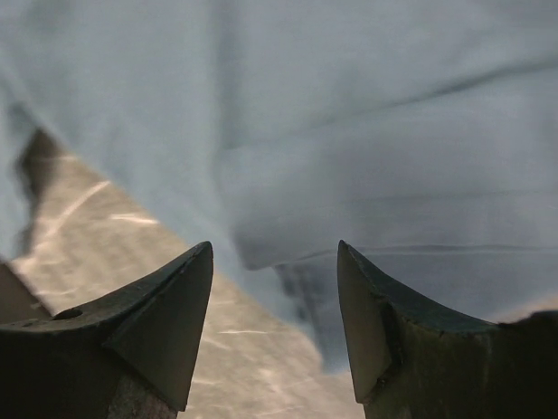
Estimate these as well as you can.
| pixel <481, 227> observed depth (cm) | 14.8 |
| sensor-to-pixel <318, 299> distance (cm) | 18.6 |
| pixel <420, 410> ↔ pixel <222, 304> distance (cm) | 15.8 |
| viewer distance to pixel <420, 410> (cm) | 6.2 |
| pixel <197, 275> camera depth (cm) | 12.5 |
